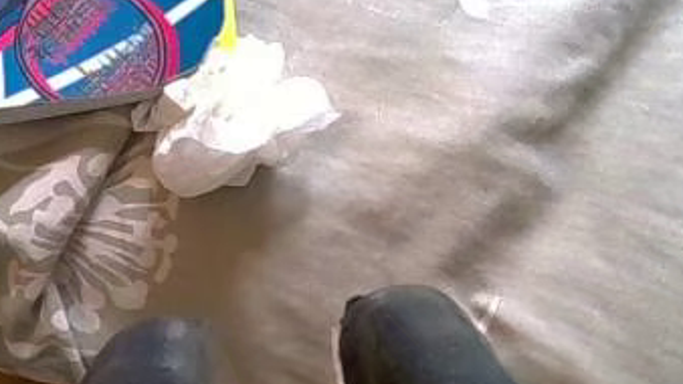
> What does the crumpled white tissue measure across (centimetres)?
~2.9 centimetres
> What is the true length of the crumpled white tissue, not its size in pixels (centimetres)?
~4.4 centimetres
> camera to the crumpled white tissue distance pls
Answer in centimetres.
~19.9 centimetres
